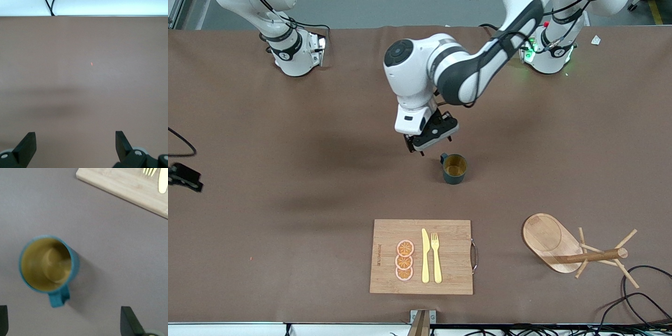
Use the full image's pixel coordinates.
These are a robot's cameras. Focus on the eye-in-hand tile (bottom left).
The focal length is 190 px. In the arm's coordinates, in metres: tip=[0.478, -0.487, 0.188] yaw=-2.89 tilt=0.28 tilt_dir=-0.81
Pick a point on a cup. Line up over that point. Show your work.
Cup: at (46, 264)
Spot straight below the gripper: (85, 293)
Gap right in the image ≈ -0.076 m
Gap up in the image ≈ 0.056 m
Image right, in the arm's axes = (cos(yaw), sin(yaw)) = (cos(-2.89), sin(-2.89)) = (-0.969, -0.249)
Image up, in the arm's axes = (-sin(yaw), cos(yaw)) = (0.249, -0.969)
Move = gap right × image right + gap up × image up = -0.076 × (-0.969, -0.249) + 0.056 × (0.249, -0.969) = (0.088, -0.035) m
Target = tip + move = (0.478, -0.487) + (0.088, -0.035) = (0.566, -0.522) m
Length of the move = √(0.088² + (-0.035)²) = 0.095 m
Lined up before the move (within 0.02 m)? 0.095 ≥ 0.02, so no
